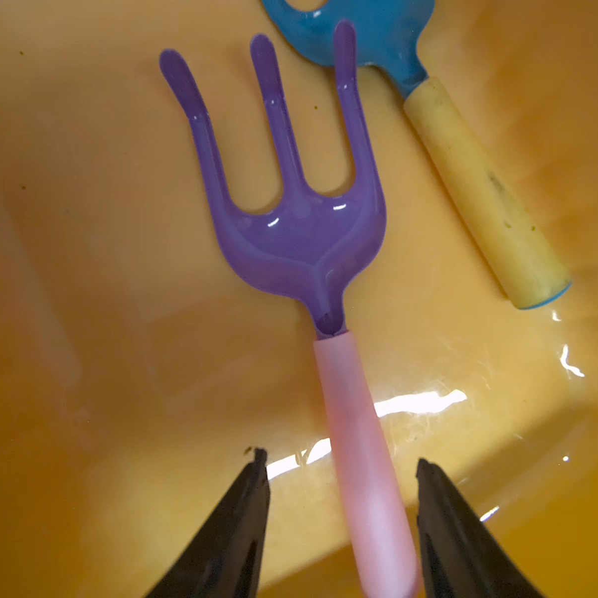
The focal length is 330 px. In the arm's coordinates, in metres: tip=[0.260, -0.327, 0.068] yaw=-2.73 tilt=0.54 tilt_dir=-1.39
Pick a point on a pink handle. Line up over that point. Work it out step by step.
Pink handle: pixel (373, 503)
Where the gripper would land: (324, 431)
Gap right in the picture ≈ 0.018 m
Gap up in the picture ≈ -0.023 m
Picture right, in the arm's axes = (cos(yaw), sin(yaw)) = (cos(-2.73), sin(-2.73)) = (-0.916, -0.400)
Picture up, in the arm's axes = (-sin(yaw), cos(yaw)) = (0.400, -0.916)
Move = gap right · picture right + gap up · picture up = 0.018 · (-0.916, -0.400) + (-0.023) · (0.400, -0.916) = (-0.026, 0.014) m
New position = tip + move = (0.260, -0.327) + (-0.026, 0.014) = (0.234, -0.313) m
Distance to move = √((-0.026)² + 0.014²) = 0.030 m
Lined up before the move (within 0.02 m)? 0.030 ≥ 0.02, so no
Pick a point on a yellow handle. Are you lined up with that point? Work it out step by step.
Yellow handle: pixel (528, 268)
Where the gripper would land: (324, 431)
Gap right in the picture ≈ 0.086 m
Gap up in the picture ≈ 0.062 m
Picture right, in the arm's axes = (cos(yaw), sin(yaw)) = (cos(-2.73), sin(-2.73)) = (-0.916, -0.400)
Picture up, in the arm's axes = (-sin(yaw), cos(yaw)) = (0.400, -0.916)
Move = gap right · picture right + gap up · picture up = 0.086 · (-0.916, -0.400) + 0.062 · (0.400, -0.916) = (-0.054, -0.091) m
New position = tip + move = (0.260, -0.327) + (-0.054, -0.091) = (0.206, -0.418) m
Distance to move = √((-0.054)² + (-0.091)²) = 0.106 m
Lined up (within 0.02 m)? 0.106 ≥ 0.02, so no
